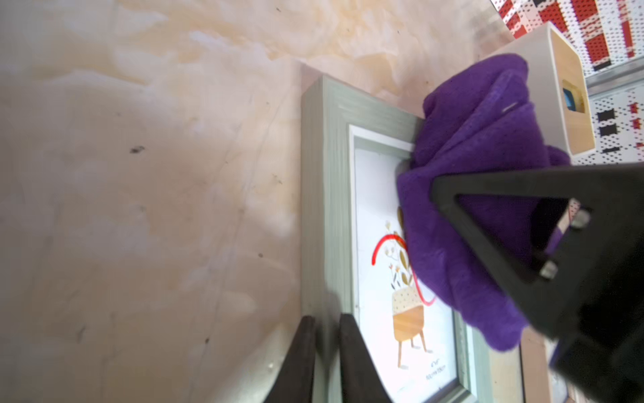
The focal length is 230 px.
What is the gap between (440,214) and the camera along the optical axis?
0.136 metres

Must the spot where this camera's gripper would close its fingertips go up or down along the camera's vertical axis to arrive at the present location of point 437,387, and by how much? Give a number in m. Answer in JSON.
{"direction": "down", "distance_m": 0.065}

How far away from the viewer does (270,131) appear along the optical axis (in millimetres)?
107

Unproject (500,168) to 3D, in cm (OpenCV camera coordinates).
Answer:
(9.1, -1.5, 11.5)

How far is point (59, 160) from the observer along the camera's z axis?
2.62 inches

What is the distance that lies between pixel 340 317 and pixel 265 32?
0.421 ft

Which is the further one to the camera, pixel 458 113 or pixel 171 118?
pixel 458 113

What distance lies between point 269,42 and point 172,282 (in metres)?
0.109

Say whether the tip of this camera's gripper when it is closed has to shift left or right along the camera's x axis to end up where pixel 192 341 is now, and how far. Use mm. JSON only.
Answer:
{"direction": "left", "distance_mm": 48}

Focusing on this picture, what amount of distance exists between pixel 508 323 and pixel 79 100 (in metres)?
0.202

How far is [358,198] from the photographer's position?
0.127m

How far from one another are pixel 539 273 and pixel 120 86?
17.9cm

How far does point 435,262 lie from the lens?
13.7cm

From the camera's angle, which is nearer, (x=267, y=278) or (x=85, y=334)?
(x=85, y=334)

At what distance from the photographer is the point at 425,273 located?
0.142 meters

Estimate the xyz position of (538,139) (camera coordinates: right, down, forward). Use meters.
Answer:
(0.104, -0.027, 0.108)

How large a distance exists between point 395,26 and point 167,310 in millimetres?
220

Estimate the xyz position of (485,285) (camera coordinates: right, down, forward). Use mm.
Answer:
(87, 44, 121)

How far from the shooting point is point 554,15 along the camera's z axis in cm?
39.4

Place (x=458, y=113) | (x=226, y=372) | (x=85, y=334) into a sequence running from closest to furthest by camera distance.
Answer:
(x=85, y=334), (x=226, y=372), (x=458, y=113)

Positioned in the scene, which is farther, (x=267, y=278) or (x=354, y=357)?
(x=267, y=278)

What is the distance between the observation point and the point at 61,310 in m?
0.064

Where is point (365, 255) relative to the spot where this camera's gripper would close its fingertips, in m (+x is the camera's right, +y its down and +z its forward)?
(0.023, -0.021, 0.030)

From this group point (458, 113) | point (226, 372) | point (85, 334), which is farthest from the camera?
point (458, 113)

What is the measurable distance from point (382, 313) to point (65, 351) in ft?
0.415

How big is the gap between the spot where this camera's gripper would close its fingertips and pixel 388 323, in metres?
0.053

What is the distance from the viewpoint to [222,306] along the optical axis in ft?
0.291
